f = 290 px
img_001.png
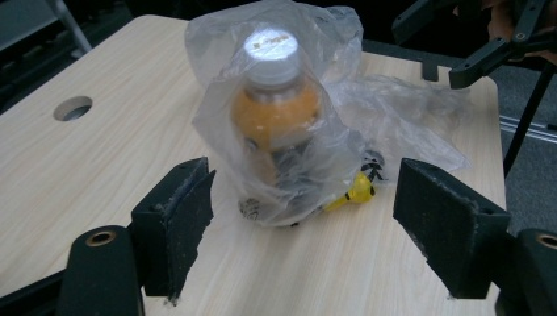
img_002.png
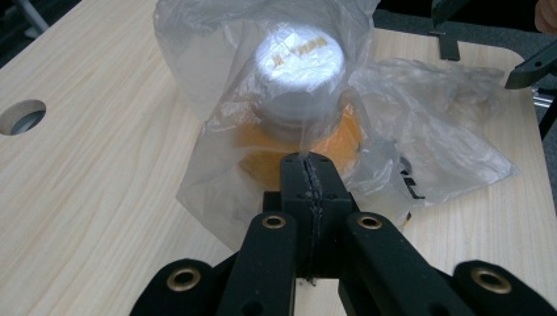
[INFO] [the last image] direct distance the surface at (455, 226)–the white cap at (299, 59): 21.0 cm
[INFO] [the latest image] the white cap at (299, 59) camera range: 9.3 cm
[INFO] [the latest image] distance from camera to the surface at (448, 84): 29.0 cm
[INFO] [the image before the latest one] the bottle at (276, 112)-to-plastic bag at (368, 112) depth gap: 15.5 cm
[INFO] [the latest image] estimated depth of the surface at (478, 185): 24.0 cm
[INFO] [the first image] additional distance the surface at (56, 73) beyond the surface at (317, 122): 139.3 cm
